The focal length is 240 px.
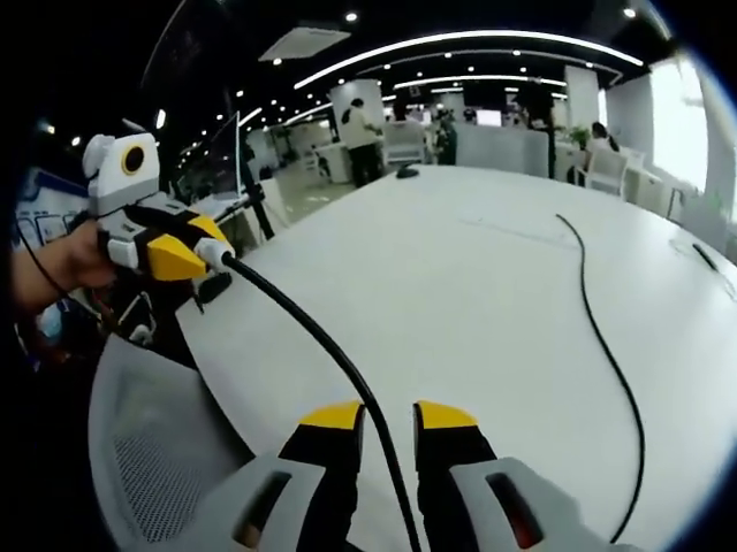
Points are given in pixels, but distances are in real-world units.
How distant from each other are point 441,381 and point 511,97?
3.602 meters

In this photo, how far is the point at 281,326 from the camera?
1.155 feet

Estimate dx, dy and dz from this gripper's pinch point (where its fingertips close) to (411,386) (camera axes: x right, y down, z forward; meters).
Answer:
(0.031, 0.047, 0.118)

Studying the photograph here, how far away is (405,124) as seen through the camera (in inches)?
95.92

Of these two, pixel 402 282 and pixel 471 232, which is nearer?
pixel 402 282

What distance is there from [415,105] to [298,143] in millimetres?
3189

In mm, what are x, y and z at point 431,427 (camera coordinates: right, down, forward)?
(19, 52, 78)

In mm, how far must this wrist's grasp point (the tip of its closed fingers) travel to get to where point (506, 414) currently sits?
155

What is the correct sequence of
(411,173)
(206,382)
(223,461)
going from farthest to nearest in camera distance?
1. (411,173)
2. (206,382)
3. (223,461)

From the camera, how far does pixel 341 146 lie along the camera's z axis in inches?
139.37

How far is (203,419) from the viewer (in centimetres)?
21.4

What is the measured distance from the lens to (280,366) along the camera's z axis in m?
0.289

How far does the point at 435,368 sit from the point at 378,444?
0.105 meters

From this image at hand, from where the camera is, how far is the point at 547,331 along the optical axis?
0.845 ft

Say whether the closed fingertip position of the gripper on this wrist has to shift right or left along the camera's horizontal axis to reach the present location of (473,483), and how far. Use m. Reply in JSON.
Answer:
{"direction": "right", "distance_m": 0.021}

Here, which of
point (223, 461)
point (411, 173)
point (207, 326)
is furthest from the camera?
point (411, 173)

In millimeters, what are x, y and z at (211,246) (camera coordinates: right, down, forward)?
(-107, -25, 127)

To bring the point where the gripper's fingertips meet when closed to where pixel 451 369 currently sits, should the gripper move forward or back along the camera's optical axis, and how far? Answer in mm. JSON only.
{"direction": "forward", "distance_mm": 125}

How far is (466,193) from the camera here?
68.8 cm

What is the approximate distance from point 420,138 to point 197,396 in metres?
3.081

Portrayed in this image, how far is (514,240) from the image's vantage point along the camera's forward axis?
0.438m

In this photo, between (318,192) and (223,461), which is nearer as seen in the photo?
(223,461)

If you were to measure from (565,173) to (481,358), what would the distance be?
130.89 inches

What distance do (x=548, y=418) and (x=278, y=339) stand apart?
359mm

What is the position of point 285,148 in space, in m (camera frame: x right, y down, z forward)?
(-2.200, -3.193, 4.729)

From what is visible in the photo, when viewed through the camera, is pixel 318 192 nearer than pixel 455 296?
No

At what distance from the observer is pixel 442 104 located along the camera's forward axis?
3.733m
